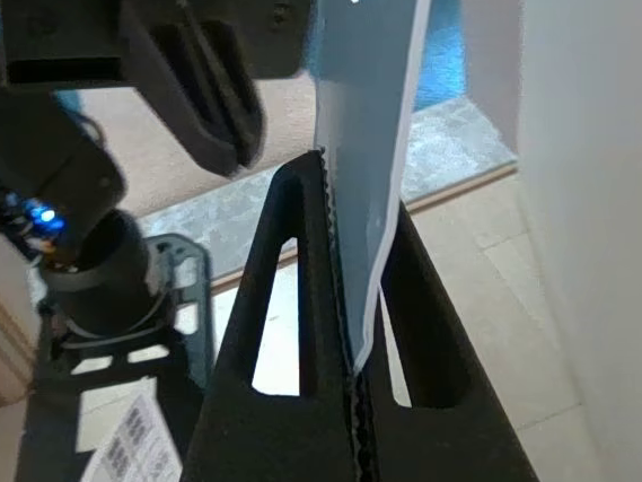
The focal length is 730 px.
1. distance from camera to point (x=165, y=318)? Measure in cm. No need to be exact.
58
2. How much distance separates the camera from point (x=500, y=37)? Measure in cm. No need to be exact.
119
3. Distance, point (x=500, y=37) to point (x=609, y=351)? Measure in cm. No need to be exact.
56
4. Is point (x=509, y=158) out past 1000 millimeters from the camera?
yes
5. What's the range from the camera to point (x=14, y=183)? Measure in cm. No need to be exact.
45
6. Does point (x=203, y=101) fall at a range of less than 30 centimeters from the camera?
yes
